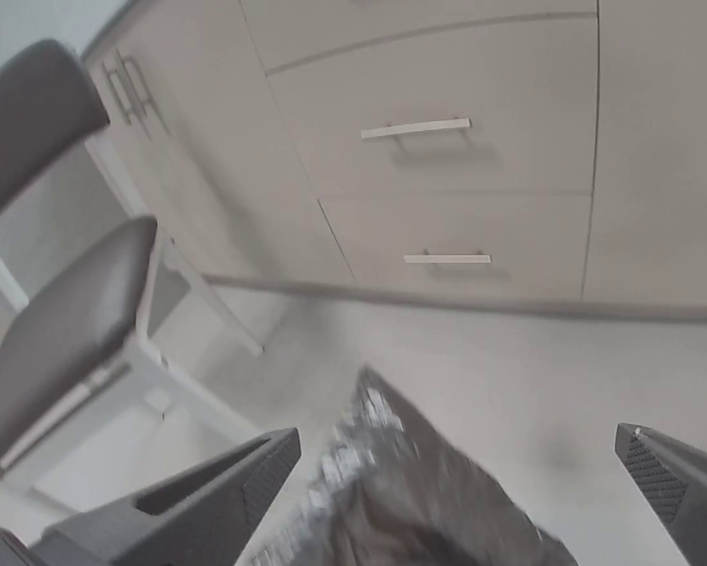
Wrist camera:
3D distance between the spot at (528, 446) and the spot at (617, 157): 18.3 in
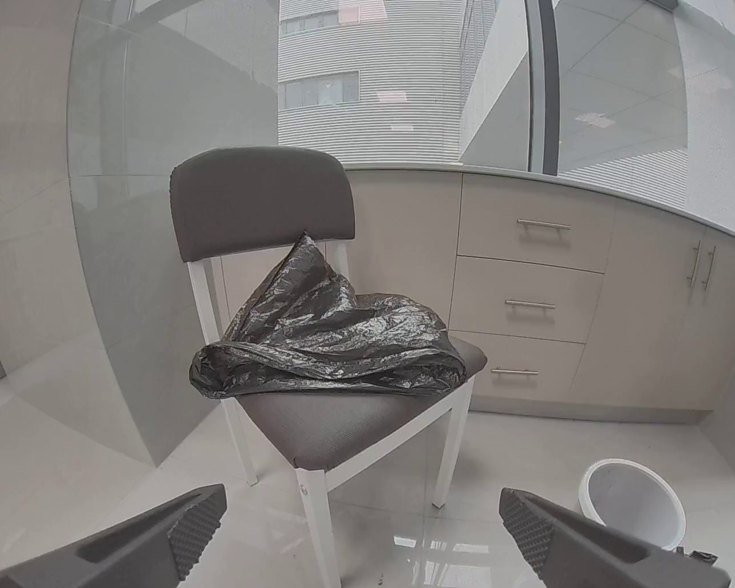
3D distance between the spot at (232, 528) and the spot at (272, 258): 30.3 in
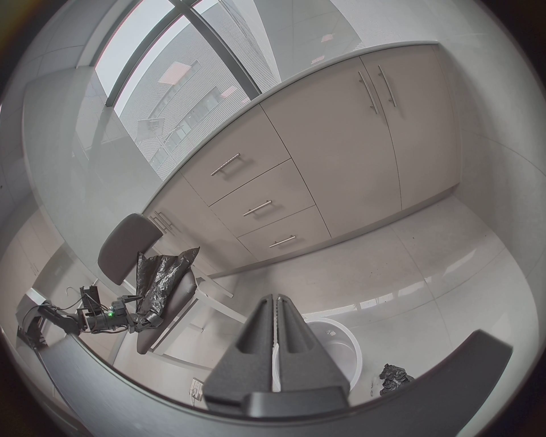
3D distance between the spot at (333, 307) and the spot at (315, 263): 11.0 in
